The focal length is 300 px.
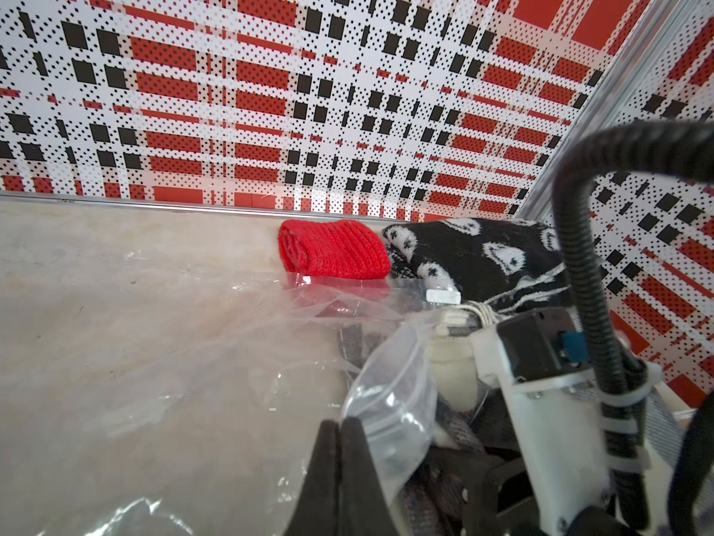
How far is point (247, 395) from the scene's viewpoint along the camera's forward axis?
25.2cm

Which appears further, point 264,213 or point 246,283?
point 264,213

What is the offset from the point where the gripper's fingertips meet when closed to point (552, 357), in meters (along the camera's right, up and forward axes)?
(0.103, 0.008, 0.062)

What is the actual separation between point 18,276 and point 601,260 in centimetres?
82.2

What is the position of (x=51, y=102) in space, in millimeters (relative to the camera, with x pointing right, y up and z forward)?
(-369, 186, 336)

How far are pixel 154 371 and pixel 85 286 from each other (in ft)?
0.413

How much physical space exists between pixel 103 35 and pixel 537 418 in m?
0.513

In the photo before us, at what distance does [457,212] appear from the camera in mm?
637

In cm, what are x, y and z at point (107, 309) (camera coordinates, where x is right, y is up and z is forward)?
(-23.9, -3.7, 27.2)

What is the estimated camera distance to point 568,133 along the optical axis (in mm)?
590

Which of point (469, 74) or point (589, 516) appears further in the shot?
point (469, 74)

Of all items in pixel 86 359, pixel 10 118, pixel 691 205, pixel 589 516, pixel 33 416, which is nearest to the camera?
pixel 589 516

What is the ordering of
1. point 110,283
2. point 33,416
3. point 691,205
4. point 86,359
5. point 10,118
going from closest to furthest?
point 33,416 < point 86,359 < point 110,283 < point 10,118 < point 691,205

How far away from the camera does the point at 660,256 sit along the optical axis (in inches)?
19.63

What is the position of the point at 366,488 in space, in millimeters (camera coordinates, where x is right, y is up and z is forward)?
(2, -46, 69)

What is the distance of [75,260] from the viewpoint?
0.301 meters

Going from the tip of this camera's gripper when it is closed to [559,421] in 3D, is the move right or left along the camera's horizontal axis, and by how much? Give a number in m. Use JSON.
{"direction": "right", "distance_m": 0.110}

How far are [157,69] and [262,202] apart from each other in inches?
8.41

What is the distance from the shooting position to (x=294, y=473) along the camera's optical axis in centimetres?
22.2

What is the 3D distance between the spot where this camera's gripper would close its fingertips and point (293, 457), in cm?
16.5

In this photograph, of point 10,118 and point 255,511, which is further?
point 10,118

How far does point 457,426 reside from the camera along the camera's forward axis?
0.222 meters

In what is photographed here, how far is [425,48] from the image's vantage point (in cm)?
43.0

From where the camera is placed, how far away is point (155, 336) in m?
0.267

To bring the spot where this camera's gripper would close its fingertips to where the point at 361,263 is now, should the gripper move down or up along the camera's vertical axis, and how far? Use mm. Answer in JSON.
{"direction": "up", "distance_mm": 54}

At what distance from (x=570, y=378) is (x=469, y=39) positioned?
0.458 metres

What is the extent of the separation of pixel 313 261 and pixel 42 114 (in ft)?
1.223
